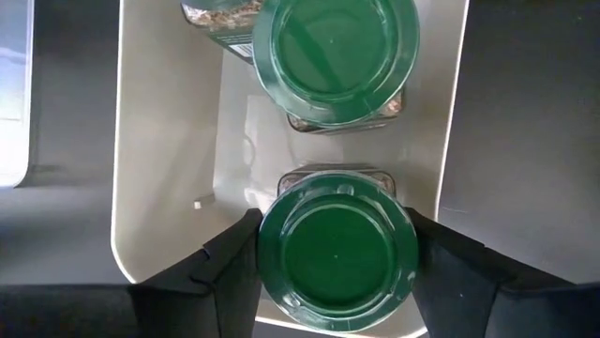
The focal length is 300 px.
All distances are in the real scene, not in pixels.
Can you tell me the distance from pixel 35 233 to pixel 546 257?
35.9cm

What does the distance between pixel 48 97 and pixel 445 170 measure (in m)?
0.287

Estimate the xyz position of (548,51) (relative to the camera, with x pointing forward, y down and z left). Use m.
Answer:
(0.168, -0.067, -0.137)

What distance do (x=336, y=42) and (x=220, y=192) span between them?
0.486 ft

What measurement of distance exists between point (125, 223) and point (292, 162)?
0.325 feet

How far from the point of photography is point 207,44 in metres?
0.176

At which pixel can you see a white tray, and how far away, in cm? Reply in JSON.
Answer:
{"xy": [169, 169], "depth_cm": 15.6}

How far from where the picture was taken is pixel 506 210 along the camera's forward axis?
17.7 centimetres

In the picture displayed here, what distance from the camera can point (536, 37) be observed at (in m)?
0.168

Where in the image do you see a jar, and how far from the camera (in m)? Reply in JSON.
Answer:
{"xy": [335, 253], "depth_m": 0.079}

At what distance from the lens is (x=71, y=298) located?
1.36 inches

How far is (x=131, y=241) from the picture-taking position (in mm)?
133

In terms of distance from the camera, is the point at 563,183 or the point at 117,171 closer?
the point at 117,171

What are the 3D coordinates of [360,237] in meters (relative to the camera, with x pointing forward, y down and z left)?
(0.078, 0.017, -0.015)

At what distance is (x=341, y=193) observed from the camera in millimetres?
80

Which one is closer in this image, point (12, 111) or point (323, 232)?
point (323, 232)

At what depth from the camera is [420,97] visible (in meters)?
0.177

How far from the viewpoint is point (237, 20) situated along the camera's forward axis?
10.5 cm

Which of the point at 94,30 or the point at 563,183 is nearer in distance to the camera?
the point at 563,183
